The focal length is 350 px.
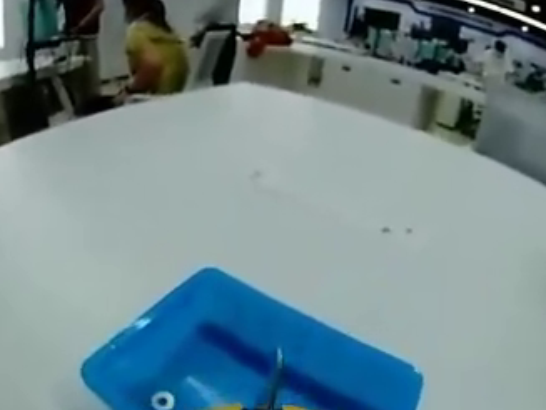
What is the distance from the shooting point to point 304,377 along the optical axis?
0.222 metres

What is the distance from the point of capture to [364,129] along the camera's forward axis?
0.798m

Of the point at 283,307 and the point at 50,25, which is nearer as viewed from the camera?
the point at 283,307

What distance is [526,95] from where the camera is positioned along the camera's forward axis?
3.861ft

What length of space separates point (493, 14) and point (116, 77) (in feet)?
18.199

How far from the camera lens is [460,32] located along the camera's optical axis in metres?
4.245

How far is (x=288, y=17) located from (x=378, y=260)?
19.846 ft

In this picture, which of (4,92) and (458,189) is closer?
(458,189)

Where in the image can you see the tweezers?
(278, 377)

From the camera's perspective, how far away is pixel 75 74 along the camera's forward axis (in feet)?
6.400

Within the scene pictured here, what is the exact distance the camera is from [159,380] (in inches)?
8.25

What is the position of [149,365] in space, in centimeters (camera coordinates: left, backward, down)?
(8.3, -21.0, 10.8)

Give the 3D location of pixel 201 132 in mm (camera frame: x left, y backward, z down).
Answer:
(134, -651, -139)

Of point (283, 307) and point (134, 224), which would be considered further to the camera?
point (134, 224)

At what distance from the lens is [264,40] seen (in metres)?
2.833

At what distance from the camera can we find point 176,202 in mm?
420

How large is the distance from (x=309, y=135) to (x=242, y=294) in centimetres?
51.3

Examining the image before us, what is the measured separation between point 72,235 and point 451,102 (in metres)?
4.307
